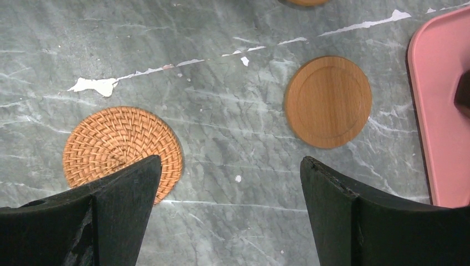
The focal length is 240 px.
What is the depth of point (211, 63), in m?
0.216
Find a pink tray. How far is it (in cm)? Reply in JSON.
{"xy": [439, 45], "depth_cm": 24.7}
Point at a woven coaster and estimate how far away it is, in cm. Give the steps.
Pixel: (121, 135)
Edge pixels: (67, 140), (181, 162)
Span in pixels = √((181 - 67)² + (162 - 140)²) = 116 px
Real span ≈ 9.7 cm
Distance = focal length × real span / span in pixels = 240 × 9.7 / 116 = 20.1 cm
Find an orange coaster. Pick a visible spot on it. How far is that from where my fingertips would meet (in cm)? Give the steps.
Where the fingertips would meet: pixel (230, 162), depth ≈ 14.9 cm
Orange coaster: pixel (328, 94), depth ≈ 23.2 cm
Forward = object depth - fingertip depth = 23.2 - 14.9 = 8.3 cm
Right of the fingertips ≈ 9.2 cm
Down from the fingertips ≈ -5.5 cm
Total distance = √(forward² + right² + down²) = √(8.3² + 9.2² + (-5.5)²) = 13.6 cm
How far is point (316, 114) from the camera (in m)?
0.233
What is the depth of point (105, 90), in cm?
20.5
